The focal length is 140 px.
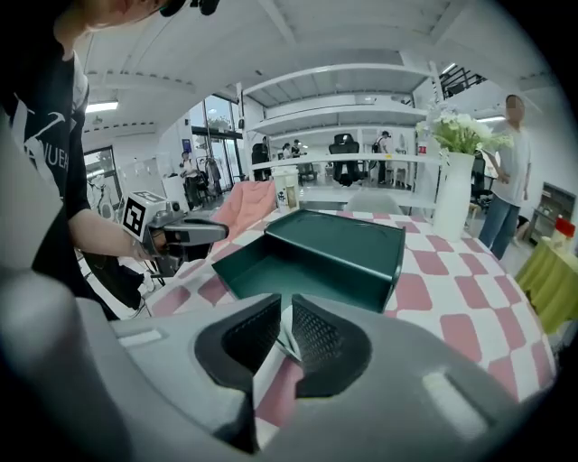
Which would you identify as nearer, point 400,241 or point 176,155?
point 400,241

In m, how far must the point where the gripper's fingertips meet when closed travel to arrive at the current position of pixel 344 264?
0.109

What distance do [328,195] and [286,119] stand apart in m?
0.886

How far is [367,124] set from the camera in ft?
4.272

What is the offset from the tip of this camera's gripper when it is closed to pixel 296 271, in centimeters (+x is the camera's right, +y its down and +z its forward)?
(2.7, 3.0, 15.2)

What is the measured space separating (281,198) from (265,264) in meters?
0.248

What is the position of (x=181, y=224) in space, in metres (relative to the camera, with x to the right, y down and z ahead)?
(-0.179, -0.007, 0.202)

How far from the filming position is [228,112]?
4.711m

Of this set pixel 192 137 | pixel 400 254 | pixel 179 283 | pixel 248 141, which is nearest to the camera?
pixel 400 254

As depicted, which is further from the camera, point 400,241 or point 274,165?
point 274,165

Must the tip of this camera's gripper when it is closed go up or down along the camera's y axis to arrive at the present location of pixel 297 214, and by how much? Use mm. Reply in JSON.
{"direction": "up", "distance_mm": 89}

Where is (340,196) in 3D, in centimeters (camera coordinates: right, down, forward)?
(56.8, -34.0, 136.7)

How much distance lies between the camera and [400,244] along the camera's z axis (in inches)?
6.66

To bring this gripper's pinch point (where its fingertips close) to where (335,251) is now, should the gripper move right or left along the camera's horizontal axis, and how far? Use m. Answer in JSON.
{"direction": "right", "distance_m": 0.081}

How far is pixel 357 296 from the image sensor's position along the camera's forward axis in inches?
7.25

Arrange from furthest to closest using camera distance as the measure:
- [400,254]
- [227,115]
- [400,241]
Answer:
[227,115]
[400,241]
[400,254]

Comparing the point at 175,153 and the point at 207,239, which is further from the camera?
the point at 175,153

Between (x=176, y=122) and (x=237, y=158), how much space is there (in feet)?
10.644

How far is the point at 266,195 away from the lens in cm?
133.4

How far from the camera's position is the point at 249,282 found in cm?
24.6

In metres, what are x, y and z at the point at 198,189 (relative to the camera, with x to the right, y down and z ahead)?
(-2.686, -1.179, 3.686)

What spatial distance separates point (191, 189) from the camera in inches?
134.38

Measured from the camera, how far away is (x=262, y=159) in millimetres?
2355

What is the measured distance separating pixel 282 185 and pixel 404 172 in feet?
13.928

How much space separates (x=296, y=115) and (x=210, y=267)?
140.3cm

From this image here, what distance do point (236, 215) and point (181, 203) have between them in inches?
115.95

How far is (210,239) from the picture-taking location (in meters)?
0.211
